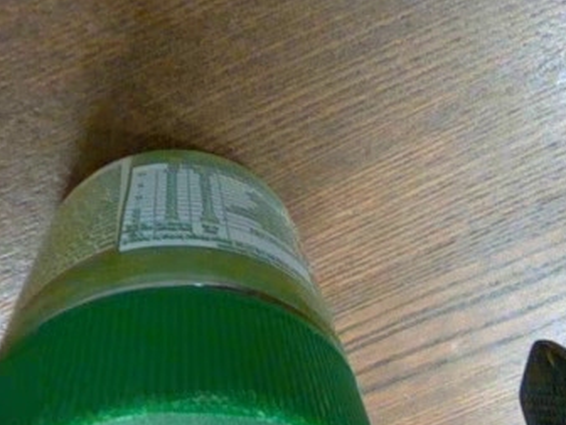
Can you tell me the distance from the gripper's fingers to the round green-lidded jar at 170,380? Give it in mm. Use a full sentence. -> The round green-lidded jar at 170,380 lies roughly 32 millimeters from the fingertips.
